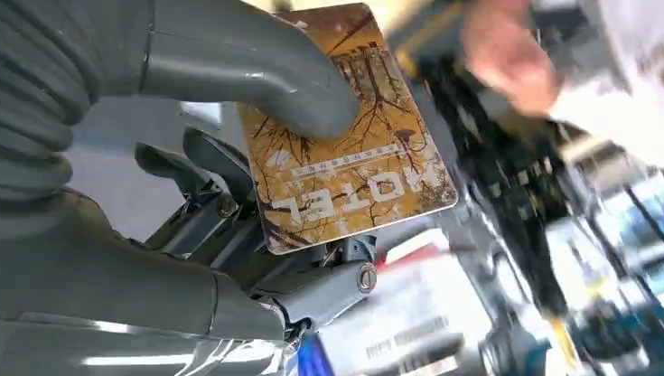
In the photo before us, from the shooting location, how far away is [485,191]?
1948mm

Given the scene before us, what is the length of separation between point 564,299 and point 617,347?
354 mm

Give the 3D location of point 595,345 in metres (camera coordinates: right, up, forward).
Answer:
(1.188, -0.710, 1.707)

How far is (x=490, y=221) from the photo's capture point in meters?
1.919

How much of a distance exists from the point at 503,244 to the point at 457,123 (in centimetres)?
69.4

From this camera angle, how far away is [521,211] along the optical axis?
1881 mm

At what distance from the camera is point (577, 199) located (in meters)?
1.921

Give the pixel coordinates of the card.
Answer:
(346, 144)

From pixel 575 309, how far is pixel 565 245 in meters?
0.278

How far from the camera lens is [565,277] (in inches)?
66.11

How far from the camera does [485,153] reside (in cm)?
199.4

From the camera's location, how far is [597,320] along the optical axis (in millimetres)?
1741

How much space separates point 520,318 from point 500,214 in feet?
1.620

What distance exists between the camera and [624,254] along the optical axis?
1810 millimetres

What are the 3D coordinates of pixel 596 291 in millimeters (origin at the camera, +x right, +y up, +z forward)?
(1153, -450, 1654)
